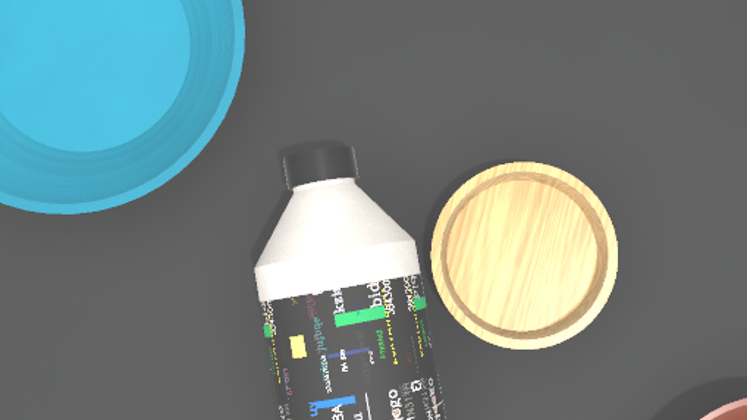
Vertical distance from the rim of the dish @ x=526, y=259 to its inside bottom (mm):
16
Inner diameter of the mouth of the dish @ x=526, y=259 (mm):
73
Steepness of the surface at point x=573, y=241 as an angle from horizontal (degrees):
0
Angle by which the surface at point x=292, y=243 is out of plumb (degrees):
46
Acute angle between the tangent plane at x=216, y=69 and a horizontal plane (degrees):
37
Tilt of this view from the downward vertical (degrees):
6
